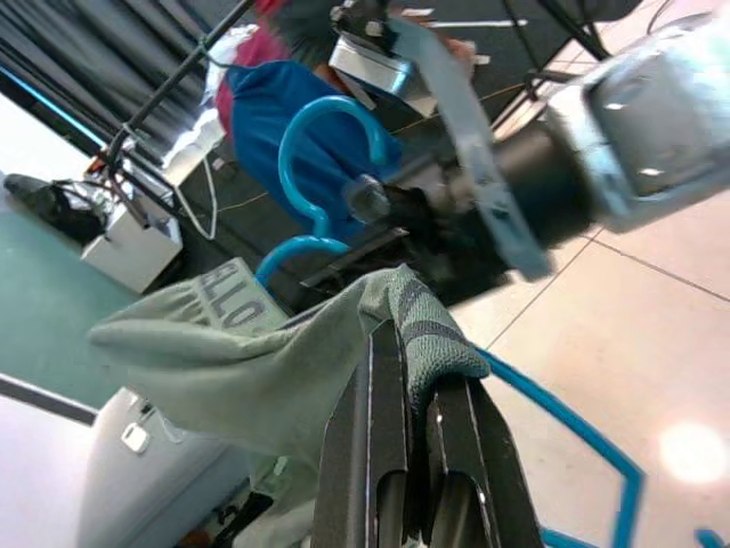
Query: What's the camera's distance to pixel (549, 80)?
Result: About 1.242 m
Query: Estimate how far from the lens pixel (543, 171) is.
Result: About 0.182 m
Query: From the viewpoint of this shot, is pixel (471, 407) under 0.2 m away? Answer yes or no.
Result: Yes
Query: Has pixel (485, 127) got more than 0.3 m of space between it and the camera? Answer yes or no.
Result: No
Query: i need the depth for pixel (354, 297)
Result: About 0.119 m
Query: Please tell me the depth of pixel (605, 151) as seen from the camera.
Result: About 0.173 m
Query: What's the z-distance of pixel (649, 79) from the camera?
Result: About 0.166 m
